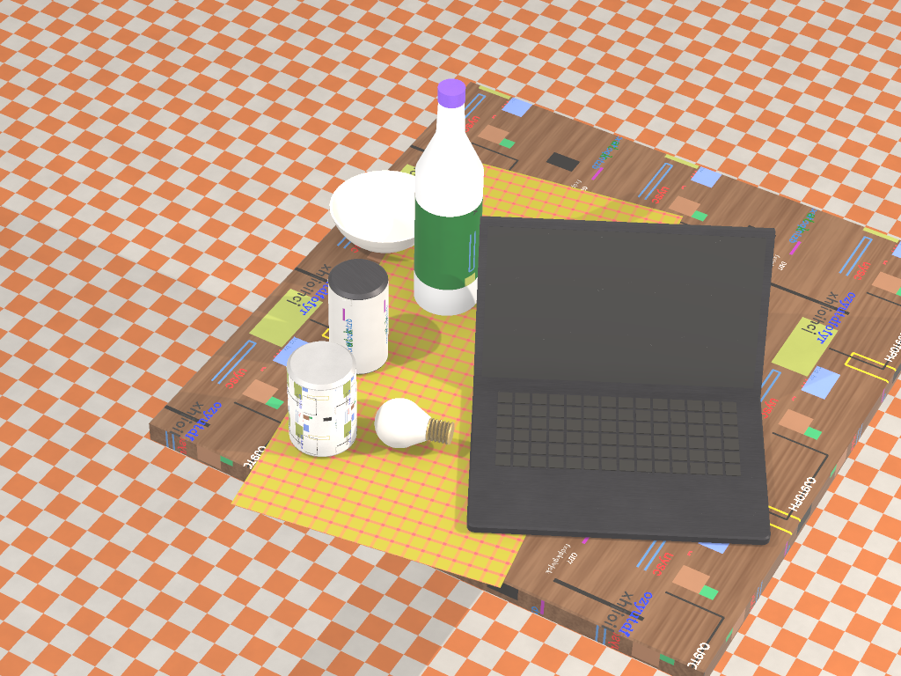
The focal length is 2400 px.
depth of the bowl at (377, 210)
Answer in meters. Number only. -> 2.88
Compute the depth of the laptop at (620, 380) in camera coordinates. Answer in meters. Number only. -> 2.65
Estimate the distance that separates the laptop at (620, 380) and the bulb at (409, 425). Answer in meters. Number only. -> 0.25
